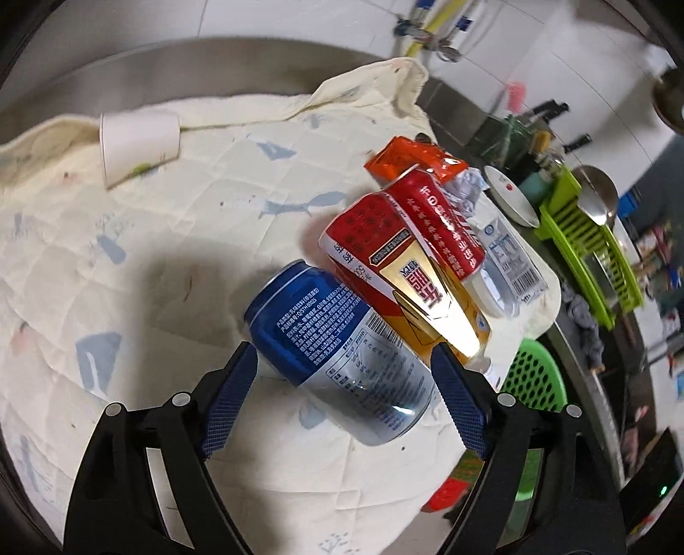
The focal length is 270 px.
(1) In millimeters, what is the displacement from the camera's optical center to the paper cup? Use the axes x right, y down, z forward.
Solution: -185, -120, 158
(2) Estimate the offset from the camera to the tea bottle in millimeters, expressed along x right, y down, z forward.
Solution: 44, 10, 169
